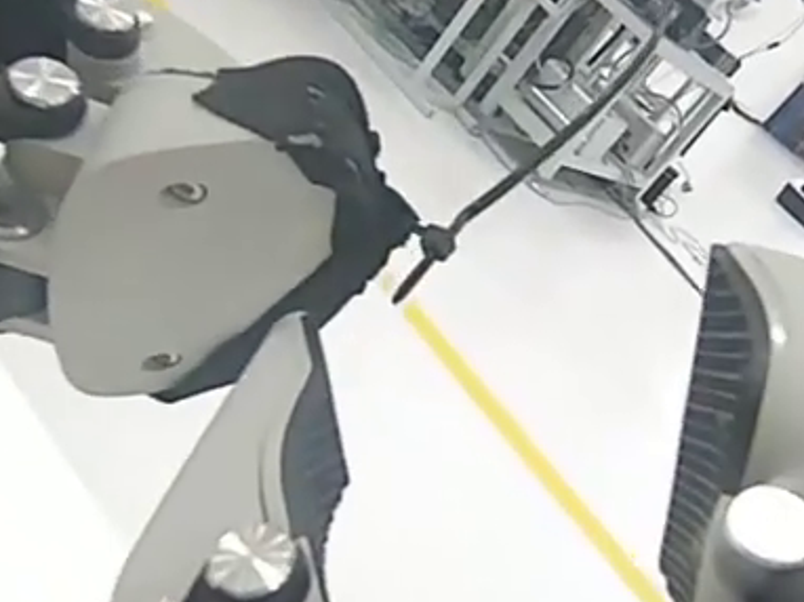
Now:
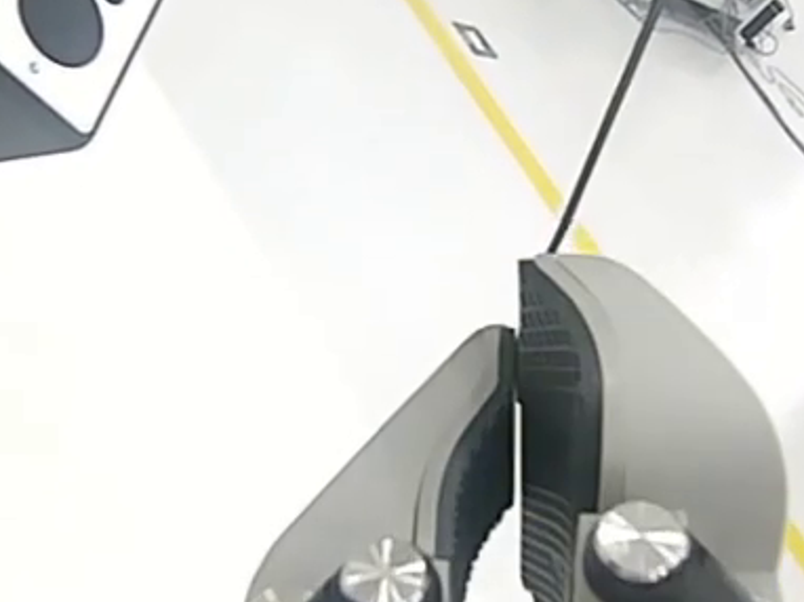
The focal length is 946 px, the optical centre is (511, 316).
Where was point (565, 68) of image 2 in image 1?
[473, 248]
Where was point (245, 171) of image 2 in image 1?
hidden
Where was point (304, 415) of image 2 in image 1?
out of view
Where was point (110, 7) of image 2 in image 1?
out of view
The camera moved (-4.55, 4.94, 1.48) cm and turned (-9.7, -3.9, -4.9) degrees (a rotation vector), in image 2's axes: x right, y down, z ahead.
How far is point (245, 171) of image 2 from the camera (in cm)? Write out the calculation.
In image 1: hidden, so can't triangulate
Depth by eye ≈ 163.4 cm
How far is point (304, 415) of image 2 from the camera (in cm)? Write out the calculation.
In image 1: out of view, so can't triangulate
Depth by eye ≈ 44.6 cm
